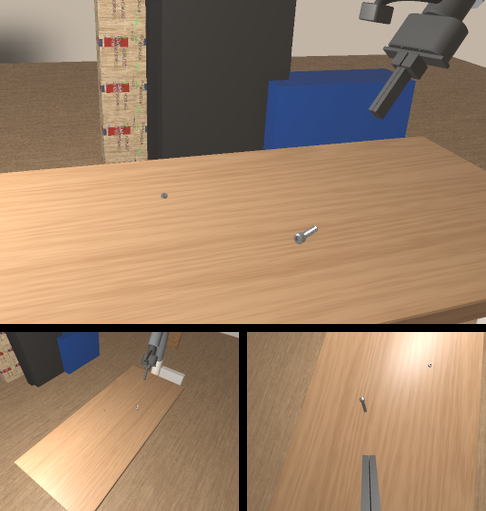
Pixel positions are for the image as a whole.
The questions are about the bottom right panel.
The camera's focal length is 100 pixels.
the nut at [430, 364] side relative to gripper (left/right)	right
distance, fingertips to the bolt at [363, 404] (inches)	8
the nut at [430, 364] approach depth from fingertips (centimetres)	28
